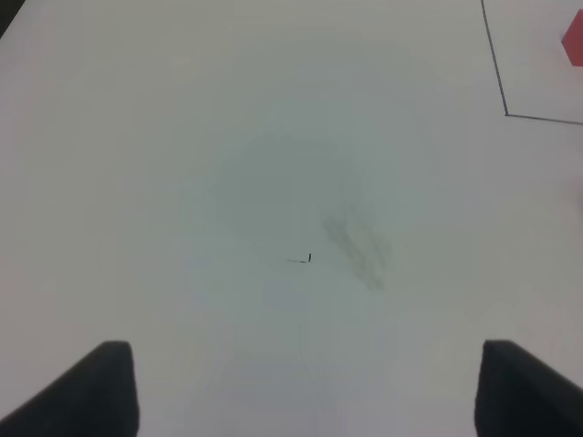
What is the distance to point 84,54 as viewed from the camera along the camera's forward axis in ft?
1.79

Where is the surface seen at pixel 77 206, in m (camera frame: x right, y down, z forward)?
(-0.163, -0.010, 0.430)

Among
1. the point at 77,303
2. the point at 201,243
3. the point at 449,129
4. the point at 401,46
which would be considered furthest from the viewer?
the point at 401,46

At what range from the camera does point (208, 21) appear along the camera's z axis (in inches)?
23.61

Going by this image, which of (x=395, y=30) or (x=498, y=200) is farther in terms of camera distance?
(x=395, y=30)

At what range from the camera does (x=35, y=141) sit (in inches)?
18.46

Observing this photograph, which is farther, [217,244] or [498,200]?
[498,200]

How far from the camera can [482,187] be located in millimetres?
479

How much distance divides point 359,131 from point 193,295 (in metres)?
0.22

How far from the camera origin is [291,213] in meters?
0.44

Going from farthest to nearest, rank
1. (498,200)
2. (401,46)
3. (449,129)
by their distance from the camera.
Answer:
1. (401,46)
2. (449,129)
3. (498,200)

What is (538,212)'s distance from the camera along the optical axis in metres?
0.47

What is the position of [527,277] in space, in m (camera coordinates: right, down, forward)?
(0.176, 0.044, 0.423)

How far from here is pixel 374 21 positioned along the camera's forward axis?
627 millimetres

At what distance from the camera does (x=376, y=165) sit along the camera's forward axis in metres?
0.48

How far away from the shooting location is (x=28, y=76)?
51.9cm

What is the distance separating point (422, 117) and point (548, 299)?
8.02 inches

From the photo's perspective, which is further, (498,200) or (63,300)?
(498,200)

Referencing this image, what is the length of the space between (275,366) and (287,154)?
195mm

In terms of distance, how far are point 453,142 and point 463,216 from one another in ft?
0.29

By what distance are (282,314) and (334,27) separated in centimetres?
36.1

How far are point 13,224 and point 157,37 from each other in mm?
257

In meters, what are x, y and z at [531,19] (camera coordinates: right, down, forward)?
(0.278, -0.230, 0.655)
